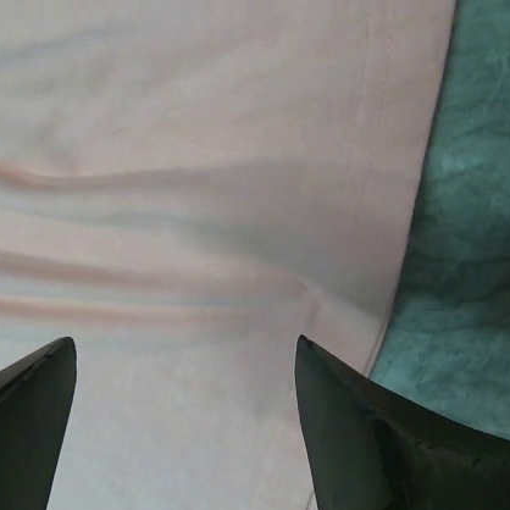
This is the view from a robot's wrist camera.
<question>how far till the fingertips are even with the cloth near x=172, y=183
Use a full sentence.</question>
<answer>Ignoring sideways offset, the cloth near x=172, y=183 is ahead of the fingertips along the gripper's pointing direction by 7.2 centimetres.</answer>
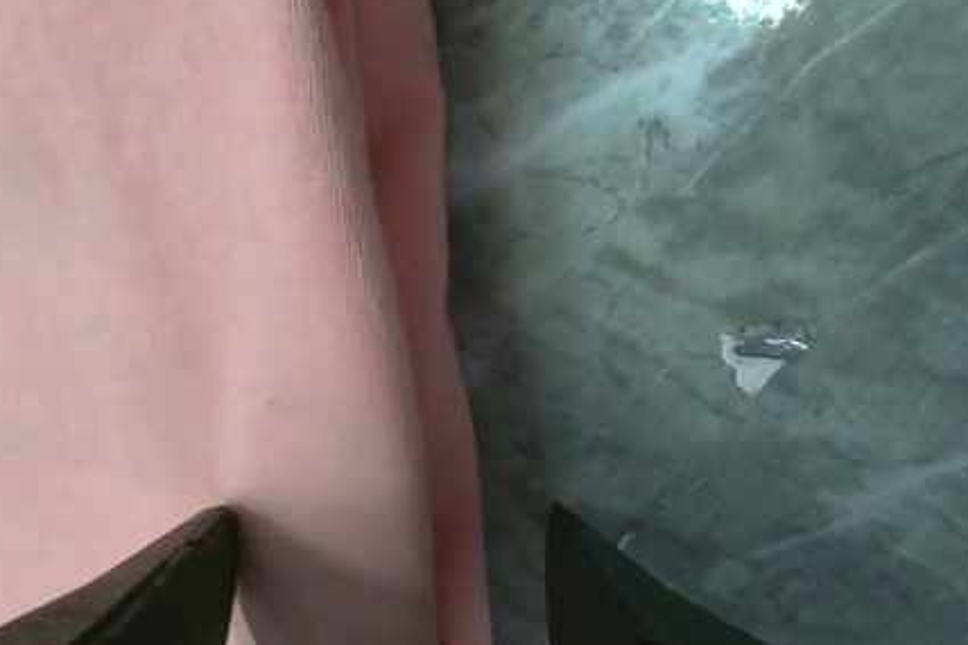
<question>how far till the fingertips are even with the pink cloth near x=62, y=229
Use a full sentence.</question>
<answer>Ignoring sideways offset, the pink cloth near x=62, y=229 is ahead of the fingertips along the gripper's pointing direction by 3.3 centimetres.</answer>
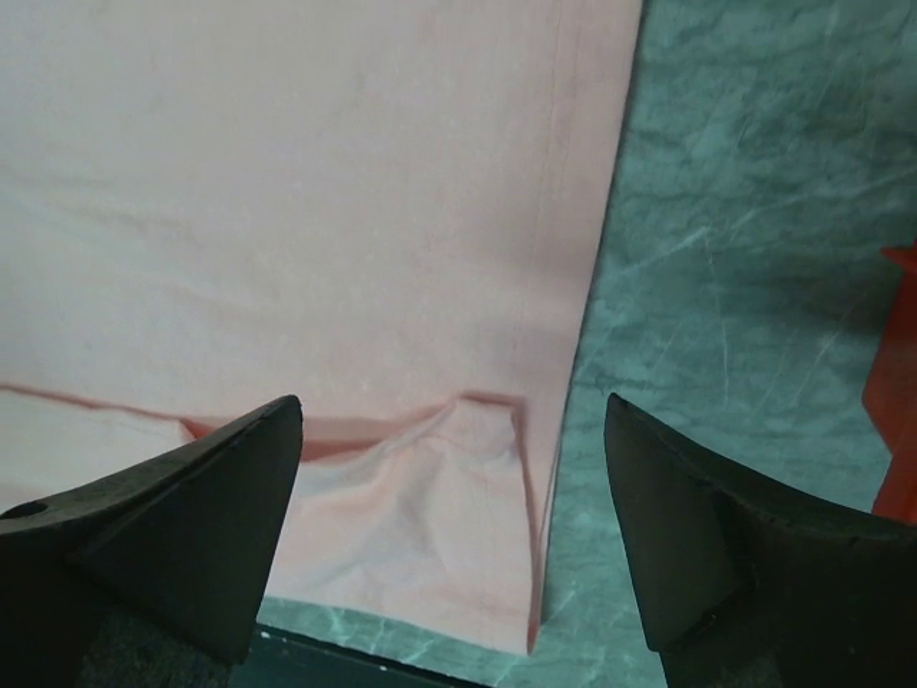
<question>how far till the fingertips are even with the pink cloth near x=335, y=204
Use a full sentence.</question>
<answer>Ignoring sideways offset, the pink cloth near x=335, y=204 is ahead of the fingertips along the gripper's pointing direction by 10.3 centimetres.</answer>
